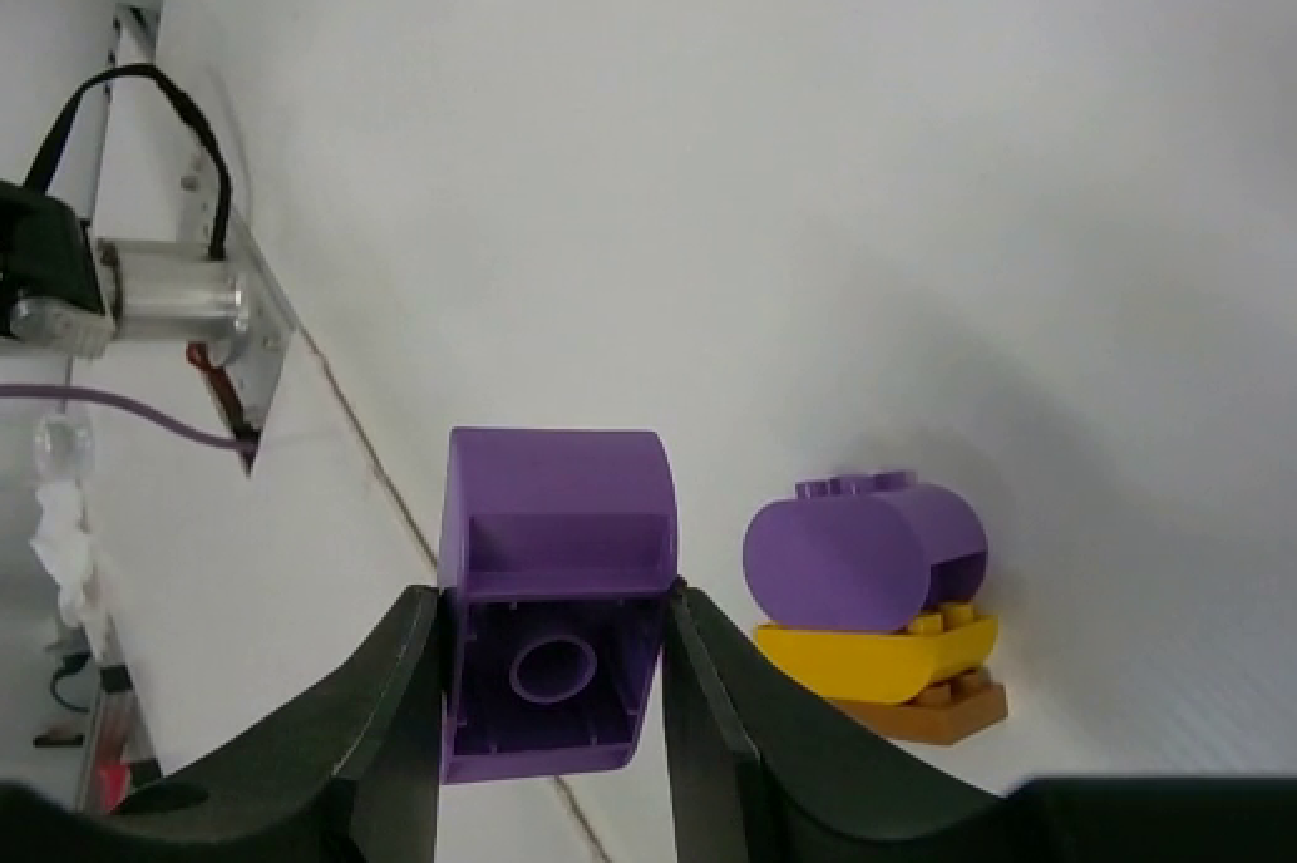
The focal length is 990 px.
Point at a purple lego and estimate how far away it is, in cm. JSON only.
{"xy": [560, 535], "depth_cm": 13.4}
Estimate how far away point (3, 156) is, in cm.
87.8
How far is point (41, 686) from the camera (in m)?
1.444
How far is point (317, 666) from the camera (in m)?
0.608
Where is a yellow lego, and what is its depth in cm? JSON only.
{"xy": [884, 668], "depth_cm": 26.4}
